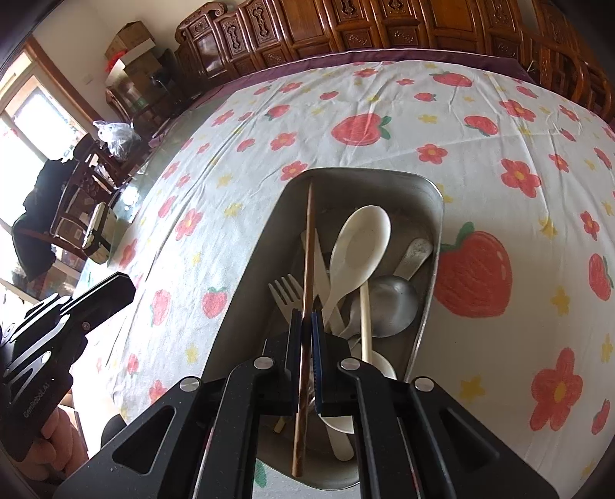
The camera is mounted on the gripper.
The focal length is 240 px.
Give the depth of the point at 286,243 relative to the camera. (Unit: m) Around 0.195 metres.
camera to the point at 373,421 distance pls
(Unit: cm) That's 5.2 centimetres.
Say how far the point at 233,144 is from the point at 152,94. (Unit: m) roughly 1.533 metres
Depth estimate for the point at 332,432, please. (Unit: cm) The camera is 13.3 centimetres from the point at 332,432.
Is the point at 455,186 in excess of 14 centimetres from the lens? yep
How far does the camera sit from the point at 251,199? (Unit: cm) Roughly 27.8 centimetres.
